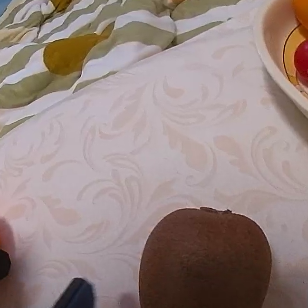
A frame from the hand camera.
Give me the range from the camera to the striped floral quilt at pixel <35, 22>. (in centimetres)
83 cm
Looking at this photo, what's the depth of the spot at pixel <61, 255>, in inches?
6 in
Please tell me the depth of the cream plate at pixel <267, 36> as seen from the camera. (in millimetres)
168 mm
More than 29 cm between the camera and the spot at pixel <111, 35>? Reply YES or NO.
YES
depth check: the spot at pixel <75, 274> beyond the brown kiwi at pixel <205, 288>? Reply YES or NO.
YES
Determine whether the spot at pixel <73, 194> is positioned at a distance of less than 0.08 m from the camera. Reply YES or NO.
NO
